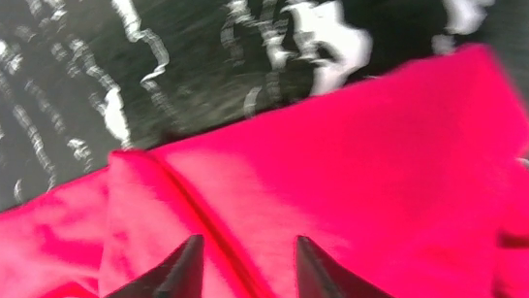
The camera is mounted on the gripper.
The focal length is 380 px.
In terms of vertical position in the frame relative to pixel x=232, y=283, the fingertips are further up.
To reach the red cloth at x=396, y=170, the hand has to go right.
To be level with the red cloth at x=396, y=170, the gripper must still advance 2.8 centimetres.
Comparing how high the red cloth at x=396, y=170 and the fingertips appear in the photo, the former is higher.
